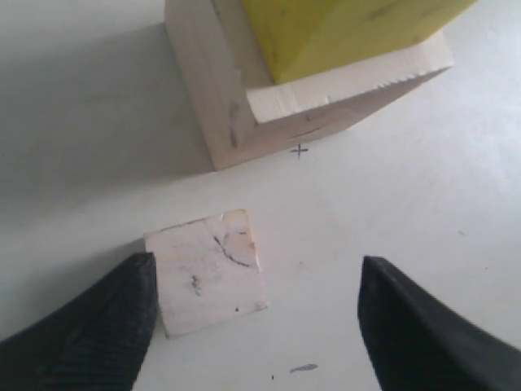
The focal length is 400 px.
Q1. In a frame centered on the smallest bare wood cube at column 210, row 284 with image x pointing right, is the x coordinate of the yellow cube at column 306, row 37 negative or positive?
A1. positive

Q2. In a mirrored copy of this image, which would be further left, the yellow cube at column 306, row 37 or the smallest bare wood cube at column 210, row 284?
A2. the yellow cube

